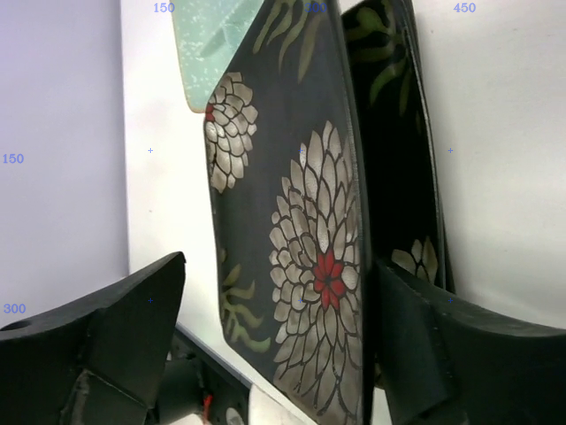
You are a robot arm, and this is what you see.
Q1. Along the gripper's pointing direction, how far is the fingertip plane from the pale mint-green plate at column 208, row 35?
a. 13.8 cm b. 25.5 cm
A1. b

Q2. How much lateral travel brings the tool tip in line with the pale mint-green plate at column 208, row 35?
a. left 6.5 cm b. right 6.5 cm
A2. a

